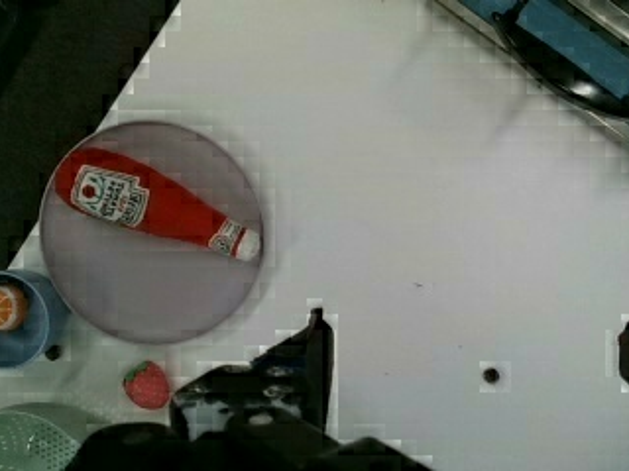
Prompt: The surface at (250, 193) is how far from the camera in cm?
Response: about 58.9 cm

Prompt: how far apart the surface at (358, 313) and the surface at (604, 252)
Answer in cm.
Response: about 24.3 cm

Prompt: From the camera, how far is the surface at (358, 313) in cm?
Response: about 57.7 cm

Prompt: Estimate the camera's range to the surface at (382, 91). Answer in cm.
Response: about 58.3 cm

Prompt: Find the depth of the surface at (348, 36). Answer in cm.
Response: about 58.6 cm

Prompt: How far into the scene is the surface at (578, 289), counting from the camera in cm?
Response: about 56.5 cm

Prompt: What's the depth to the surface at (337, 73) in cm?
Response: about 58.6 cm

Prompt: what's the real distance the surface at (382, 91) to the surface at (250, 193)
Answer in cm.
Response: about 16.2 cm

